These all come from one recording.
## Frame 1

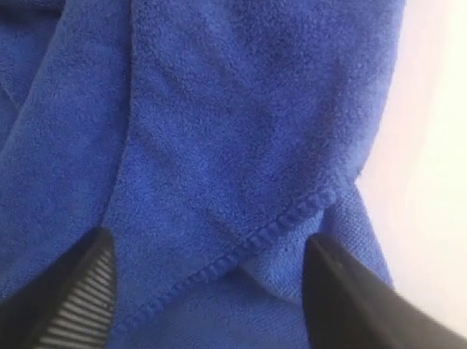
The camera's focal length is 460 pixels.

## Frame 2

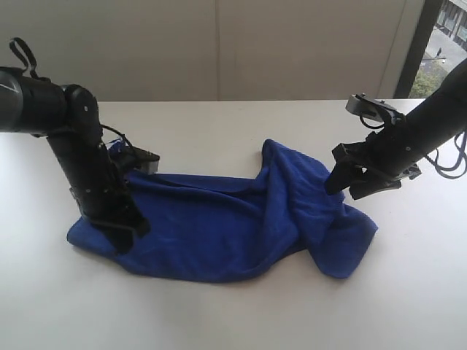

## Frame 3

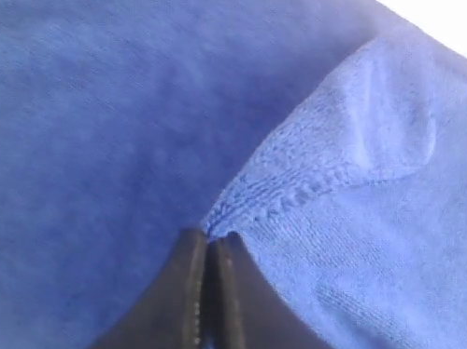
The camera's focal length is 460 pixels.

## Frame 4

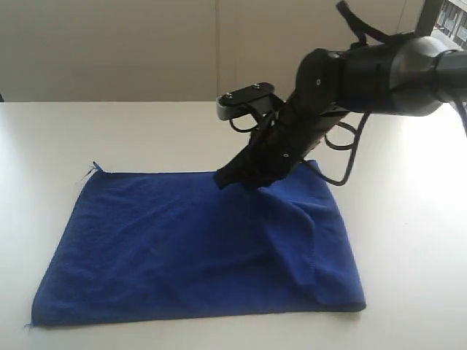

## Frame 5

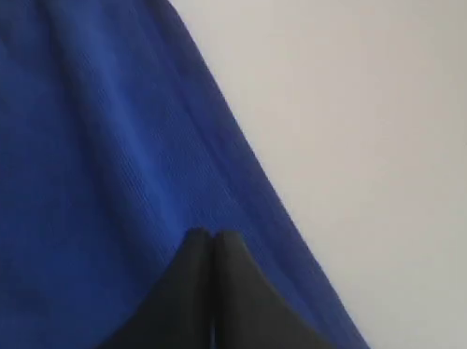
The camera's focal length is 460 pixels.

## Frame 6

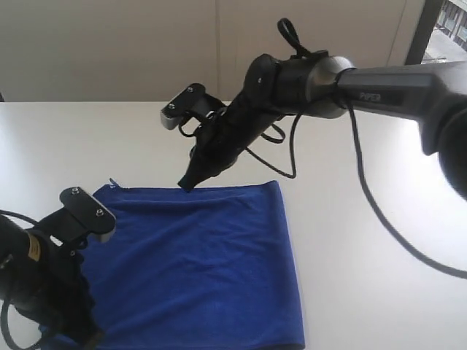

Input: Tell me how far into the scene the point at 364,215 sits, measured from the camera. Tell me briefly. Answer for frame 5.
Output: Approximately 8 inches.
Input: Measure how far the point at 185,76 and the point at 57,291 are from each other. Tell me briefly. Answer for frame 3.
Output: Somewhere around 5 inches.
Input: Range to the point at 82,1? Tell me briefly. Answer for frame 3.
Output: Roughly 9 inches from the viewpoint.
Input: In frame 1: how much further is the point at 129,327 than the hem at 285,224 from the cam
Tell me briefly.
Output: By about 1 inch.
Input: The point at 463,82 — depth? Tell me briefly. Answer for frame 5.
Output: It's 9 inches away.
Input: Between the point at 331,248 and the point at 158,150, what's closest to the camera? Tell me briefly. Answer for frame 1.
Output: The point at 331,248, by the look of it.
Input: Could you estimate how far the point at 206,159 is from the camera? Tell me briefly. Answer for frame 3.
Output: Looks like 9 inches.
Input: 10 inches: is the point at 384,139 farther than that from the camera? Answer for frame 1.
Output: No
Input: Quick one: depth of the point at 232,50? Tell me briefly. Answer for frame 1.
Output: The camera is 6 inches from the point at 232,50.
